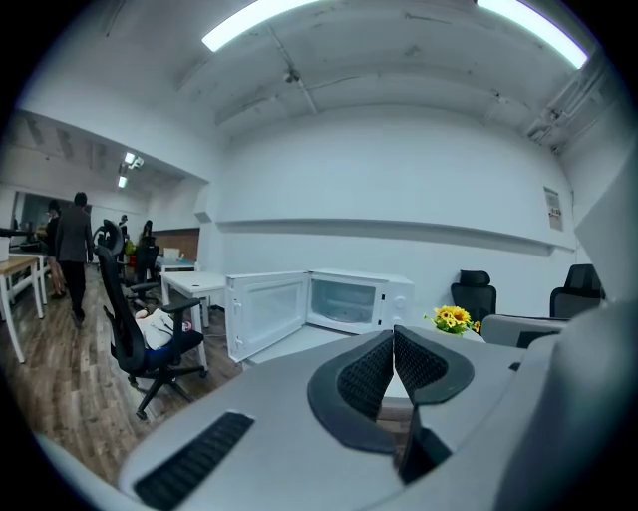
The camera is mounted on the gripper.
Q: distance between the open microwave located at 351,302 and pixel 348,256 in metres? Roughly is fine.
~0.8 m
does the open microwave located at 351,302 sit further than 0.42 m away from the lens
Yes
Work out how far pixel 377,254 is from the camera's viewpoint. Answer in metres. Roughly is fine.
~1.5 m
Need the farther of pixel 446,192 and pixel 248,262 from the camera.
Pixel 248,262
